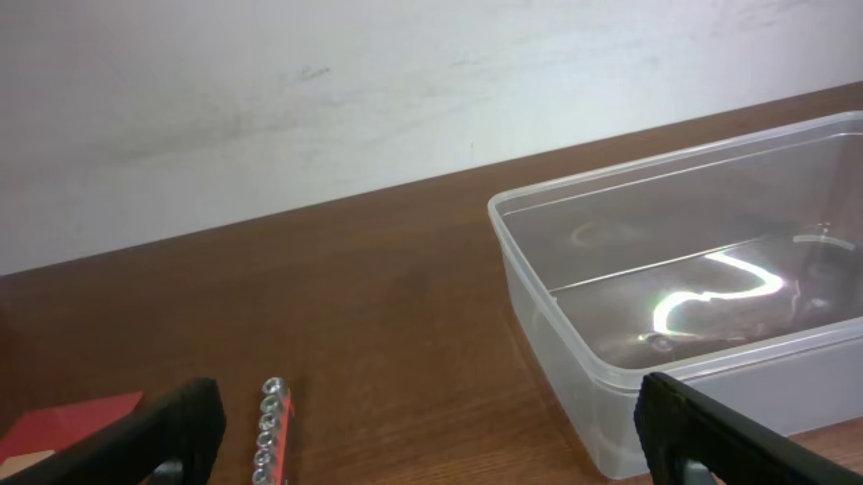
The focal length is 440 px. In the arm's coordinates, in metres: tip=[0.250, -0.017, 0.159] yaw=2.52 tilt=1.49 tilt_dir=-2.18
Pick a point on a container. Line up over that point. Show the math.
Container: at (684, 251)
Going straight down, the gripper lands: below the image
Gap right in the image ≈ 0.192 m
Gap up in the image ≈ 0.253 m
Image right, in the arm's axes = (cos(yaw), sin(yaw)) = (cos(2.52), sin(2.52)) = (-0.813, 0.582)
Image up, in the arm's axes = (-sin(yaw), cos(yaw)) = (-0.582, -0.813)
Move = gap right · image right + gap up · image up = 0.192 · (-0.813, 0.582) + 0.253 · (-0.582, -0.813) = (-0.303, -0.094) m
Goal = tip + move = (0.250, -0.017) + (-0.303, -0.094) = (-0.053, -0.111) m
Distance to move = √((-0.303)² + (-0.094)²) = 0.317 m
Lined up to begin with (within 0.02 m)? 0.317 ≥ 0.02, so no
